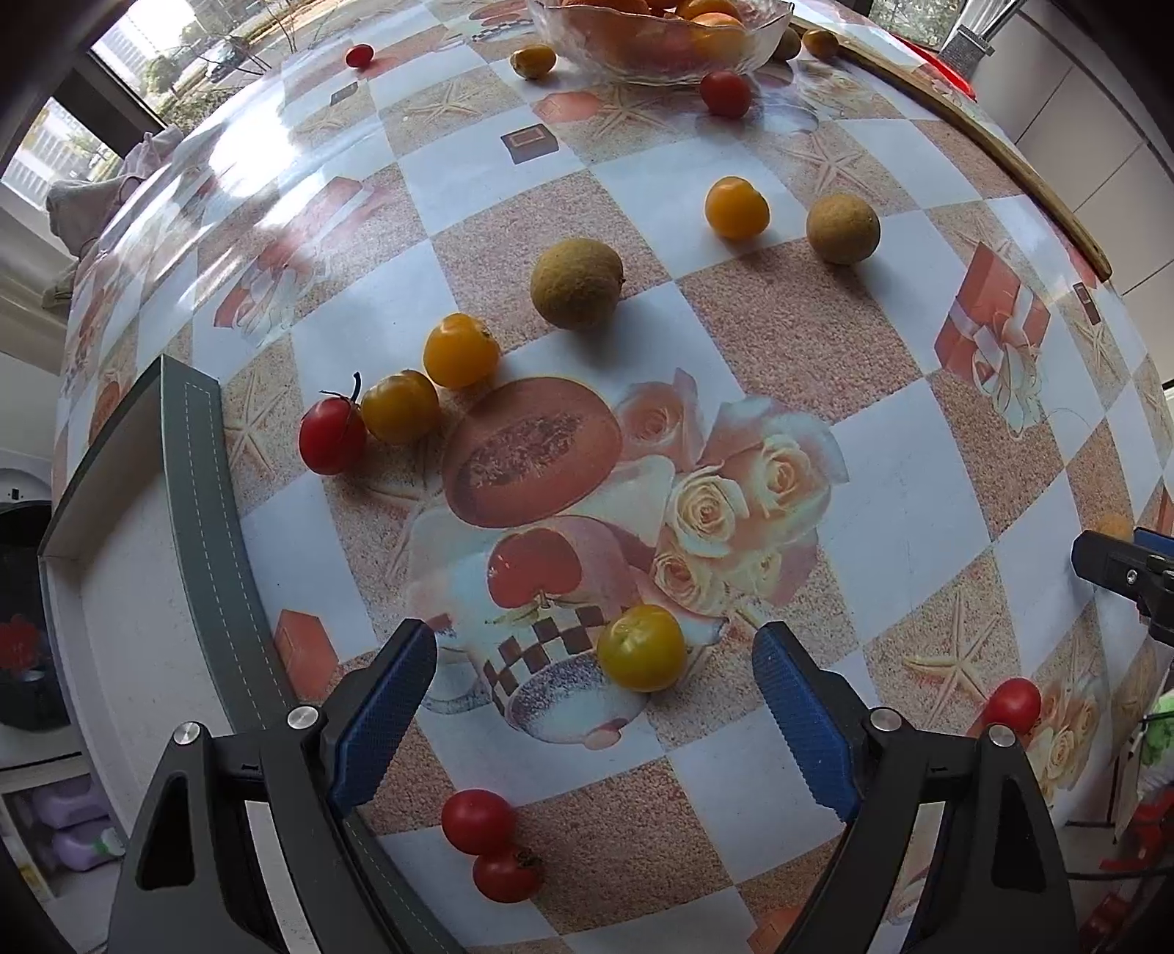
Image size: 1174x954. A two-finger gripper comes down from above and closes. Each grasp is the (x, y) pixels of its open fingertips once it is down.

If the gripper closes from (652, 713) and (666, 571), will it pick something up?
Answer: Yes

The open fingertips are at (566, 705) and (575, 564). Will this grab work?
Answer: No

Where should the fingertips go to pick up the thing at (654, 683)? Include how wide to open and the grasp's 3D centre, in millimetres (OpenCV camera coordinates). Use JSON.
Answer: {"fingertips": [[557, 654], [721, 630]], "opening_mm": 44, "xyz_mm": [13, 38, 115]}

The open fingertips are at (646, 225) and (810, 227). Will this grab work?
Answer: No

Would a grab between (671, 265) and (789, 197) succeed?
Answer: Yes

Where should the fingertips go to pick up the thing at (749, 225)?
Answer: [[682, 256], [770, 192]]

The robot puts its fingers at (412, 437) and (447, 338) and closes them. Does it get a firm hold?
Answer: No

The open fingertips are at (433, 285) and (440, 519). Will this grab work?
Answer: Yes

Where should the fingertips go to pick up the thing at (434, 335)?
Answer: [[405, 350], [479, 435]]

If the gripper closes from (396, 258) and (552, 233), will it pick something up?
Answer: No

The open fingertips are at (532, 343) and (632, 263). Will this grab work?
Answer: Yes

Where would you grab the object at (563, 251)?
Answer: [[501, 317], [661, 288]]

